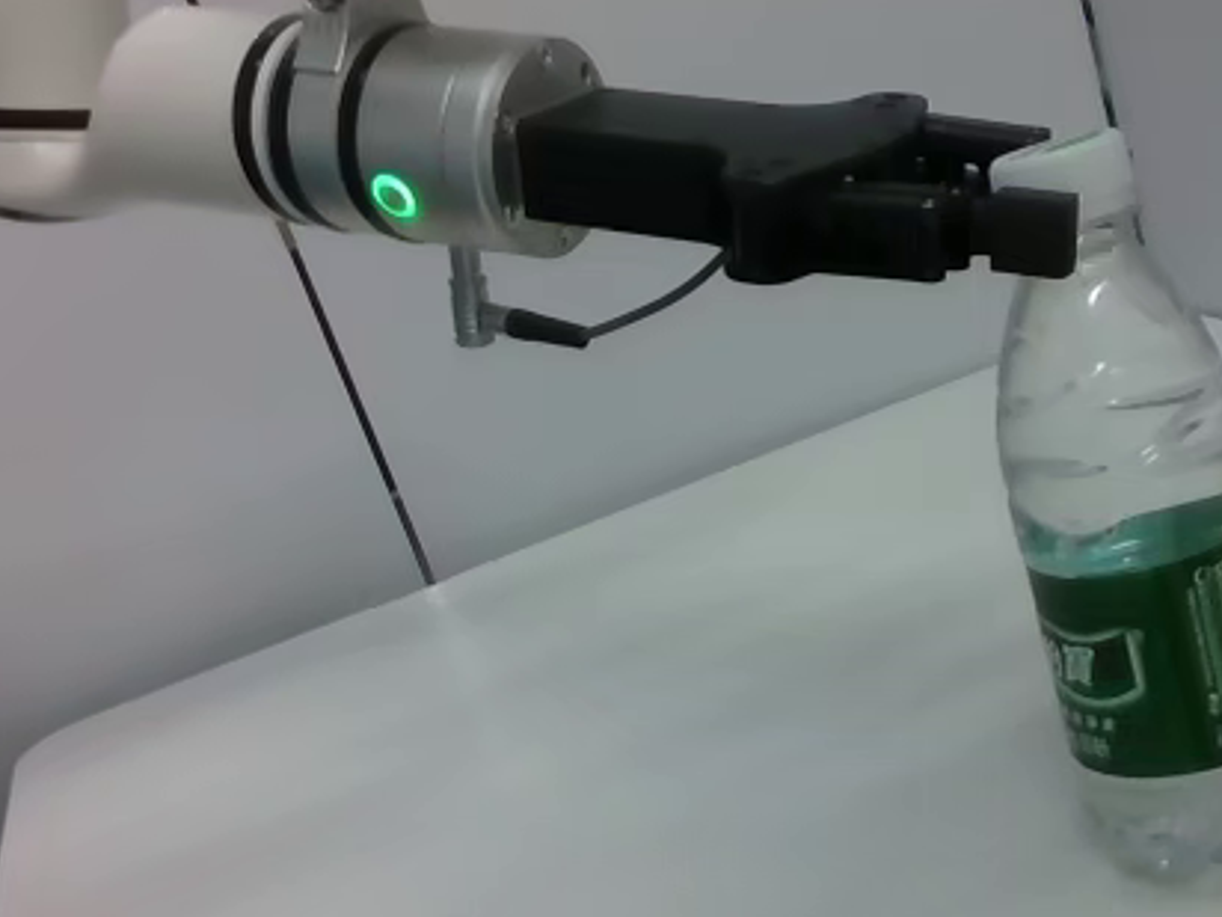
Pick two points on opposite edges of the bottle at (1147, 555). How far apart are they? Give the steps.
Actual size ≈ 18.4 cm
Opposite edges: (1061, 144), (1216, 884)
Size in the image = √((1216 − 1061)² + (884 − 144)²) = 756 px
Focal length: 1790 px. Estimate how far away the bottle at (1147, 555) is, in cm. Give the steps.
Depth = focal length × actual size / size in the image = 1790 × 18.4 / 756 = 43.6 cm
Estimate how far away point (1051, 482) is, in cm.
41.4
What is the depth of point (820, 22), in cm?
87.6
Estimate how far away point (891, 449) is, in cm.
83.5
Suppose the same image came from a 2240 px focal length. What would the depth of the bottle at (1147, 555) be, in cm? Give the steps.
Depth = focal length × actual size / size in the image = 2240 × 18.4 / 756 = 54.5 cm
